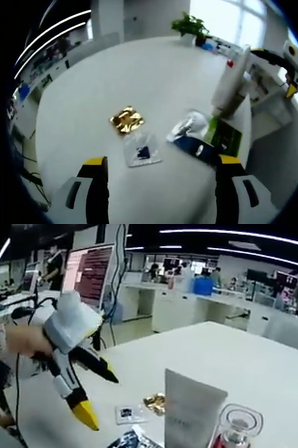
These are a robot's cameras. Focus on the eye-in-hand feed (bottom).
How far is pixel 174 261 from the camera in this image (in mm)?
5550

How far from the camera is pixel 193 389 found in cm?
16.3

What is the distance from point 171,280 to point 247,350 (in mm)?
2589

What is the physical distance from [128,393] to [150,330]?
3.008 m

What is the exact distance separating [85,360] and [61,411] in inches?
5.33

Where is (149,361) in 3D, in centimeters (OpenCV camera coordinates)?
(0.3, 7.9, 63.2)

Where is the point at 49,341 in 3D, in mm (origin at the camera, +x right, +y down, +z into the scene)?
(-155, 0, 291)

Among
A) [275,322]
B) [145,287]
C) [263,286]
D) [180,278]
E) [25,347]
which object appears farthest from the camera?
[263,286]

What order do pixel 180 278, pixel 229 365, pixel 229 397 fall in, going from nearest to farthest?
pixel 229 397
pixel 229 365
pixel 180 278

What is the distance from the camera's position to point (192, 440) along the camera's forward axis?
167 millimetres

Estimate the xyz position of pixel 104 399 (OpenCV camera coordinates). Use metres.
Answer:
(-0.104, 0.137, 0.439)

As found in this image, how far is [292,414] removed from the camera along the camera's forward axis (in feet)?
1.221

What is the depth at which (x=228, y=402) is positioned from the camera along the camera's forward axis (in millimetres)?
431

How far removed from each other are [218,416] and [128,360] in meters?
0.499

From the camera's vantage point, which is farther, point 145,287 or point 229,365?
point 145,287

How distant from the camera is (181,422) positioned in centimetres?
17.2

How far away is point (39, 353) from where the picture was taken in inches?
11.47

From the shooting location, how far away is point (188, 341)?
0.839 m

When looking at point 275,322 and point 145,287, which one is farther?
point 145,287

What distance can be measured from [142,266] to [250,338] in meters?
5.296

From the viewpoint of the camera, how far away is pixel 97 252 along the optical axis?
26.55 inches

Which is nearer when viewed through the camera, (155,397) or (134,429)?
(134,429)

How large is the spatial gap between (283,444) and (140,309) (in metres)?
4.020
